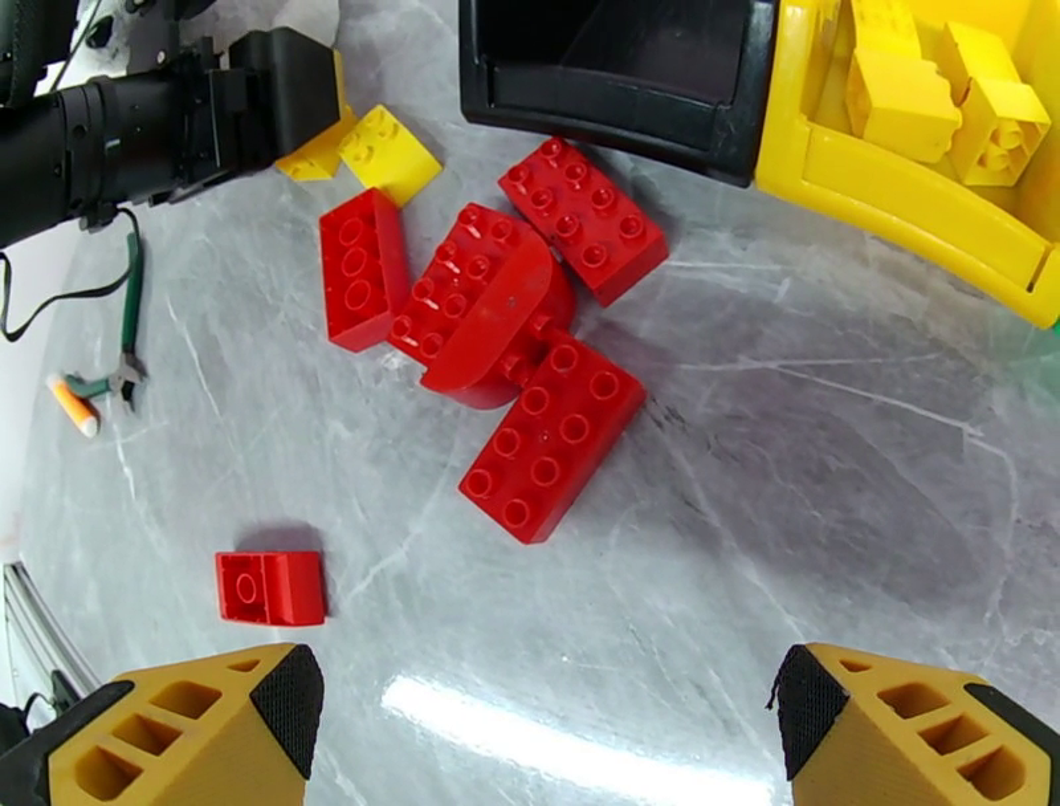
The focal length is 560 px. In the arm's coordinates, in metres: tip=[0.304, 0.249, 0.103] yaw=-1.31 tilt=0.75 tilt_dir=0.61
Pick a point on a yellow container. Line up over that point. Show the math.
Yellow container: pixel (901, 199)
Where the gripper would land: (637, 611)
Gap right in the image: about 0.098 m
Gap up in the image: about 0.119 m
Image right, in the arm's axes = (cos(yaw), sin(yaw)) = (cos(-1.31), sin(-1.31)) = (0.258, -0.966)
Image up, in the arm's axes = (-sin(yaw), cos(yaw)) = (0.966, 0.258)
Move = gap right * image right + gap up * image up = 0.098 * (0.258, -0.966) + 0.119 * (0.966, 0.258) = (0.140, -0.064) m
Goal = tip + move = (0.304, 0.249) + (0.140, -0.064) = (0.444, 0.185) m
Distance to move = sqrt(0.140^2 + (-0.064)^2) = 0.154 m
Lined up already (within 0.02 m)? 0.154 >= 0.02, so no
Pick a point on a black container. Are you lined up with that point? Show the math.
Black container: pixel (610, 100)
Where the gripper would land: (637, 611)
Gap right in the image: about 0.007 m (measured parallel to the ground, though from here the point appears left of the landing spot)
Gap up in the image: about 0.171 m
Image right, in the arm's axes = (cos(yaw), sin(yaw)) = (cos(-1.31), sin(-1.31)) = (0.258, -0.966)
Image up, in the arm's axes = (-sin(yaw), cos(yaw)) = (0.966, 0.258)
Move = gap right * image right + gap up * image up = 0.007 * (0.258, -0.966) + 0.171 * (0.966, 0.258) = (0.167, 0.037) m
Goal = tip + move = (0.304, 0.249) + (0.167, 0.037) = (0.471, 0.286) m
Distance to move = sqrt(0.167^2 + 0.037^2) = 0.171 m
Lined up (within 0.02 m)? 0.171 >= 0.02, so no
